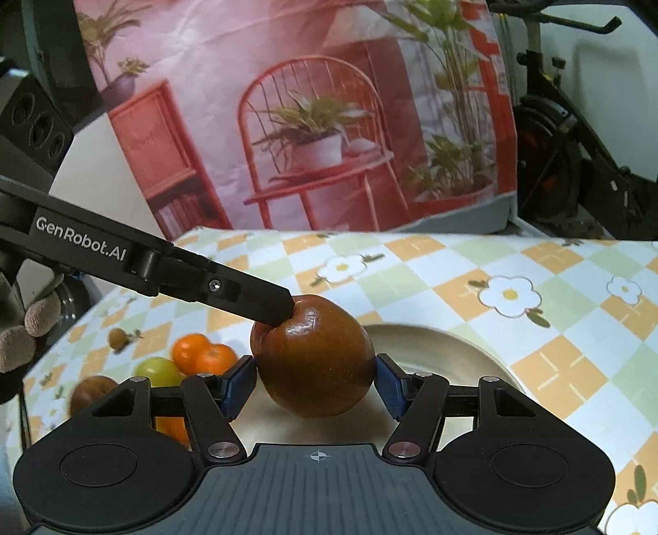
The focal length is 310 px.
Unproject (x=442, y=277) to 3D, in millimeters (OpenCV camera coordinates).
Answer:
(118, -10, 270)

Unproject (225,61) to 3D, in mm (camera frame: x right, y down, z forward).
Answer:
(-241, -602, 625)

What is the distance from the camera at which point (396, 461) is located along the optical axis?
0.176ft

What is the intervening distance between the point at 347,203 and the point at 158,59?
2.350 feet

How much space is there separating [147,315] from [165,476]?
0.405 m

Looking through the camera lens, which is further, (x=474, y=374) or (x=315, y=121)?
(x=315, y=121)

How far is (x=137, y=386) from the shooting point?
0.253 ft

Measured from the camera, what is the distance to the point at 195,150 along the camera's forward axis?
74.1 centimetres

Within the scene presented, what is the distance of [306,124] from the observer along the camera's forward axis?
761 millimetres

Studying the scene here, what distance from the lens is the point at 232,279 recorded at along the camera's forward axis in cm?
11.9

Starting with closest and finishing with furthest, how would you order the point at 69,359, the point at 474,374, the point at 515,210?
the point at 474,374 → the point at 69,359 → the point at 515,210

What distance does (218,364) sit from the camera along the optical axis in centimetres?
22.9

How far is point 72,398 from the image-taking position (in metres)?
0.191

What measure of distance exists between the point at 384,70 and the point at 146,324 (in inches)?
33.84

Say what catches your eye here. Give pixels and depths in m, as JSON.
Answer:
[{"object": "green fruit", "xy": [158, 370], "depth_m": 0.217}, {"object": "tabletop", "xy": [554, 288], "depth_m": 0.206}, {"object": "cream plate", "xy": [448, 350], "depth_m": 0.176}, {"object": "dark red apple", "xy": [312, 358], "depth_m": 0.120}]

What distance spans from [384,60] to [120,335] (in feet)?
2.980

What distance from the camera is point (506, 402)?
0.071 metres
